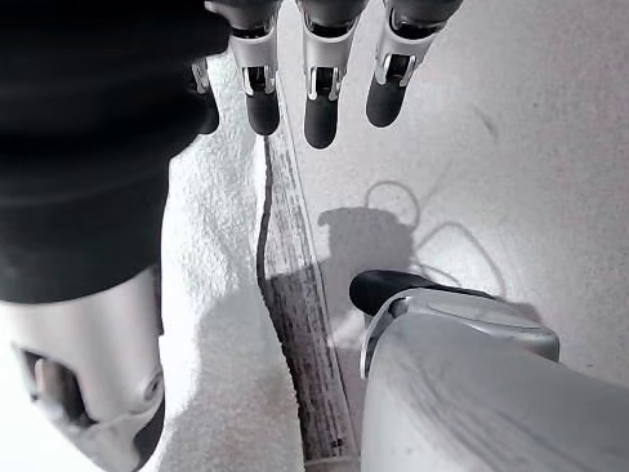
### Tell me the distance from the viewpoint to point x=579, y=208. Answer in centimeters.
62.7 centimeters

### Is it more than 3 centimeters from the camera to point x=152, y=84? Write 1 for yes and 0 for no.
1

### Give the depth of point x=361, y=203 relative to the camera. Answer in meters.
0.630 meters

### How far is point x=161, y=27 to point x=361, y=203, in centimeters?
56.4 centimeters

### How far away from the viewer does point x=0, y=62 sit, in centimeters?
6.0 centimeters

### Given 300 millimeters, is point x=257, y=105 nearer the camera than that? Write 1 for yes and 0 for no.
1

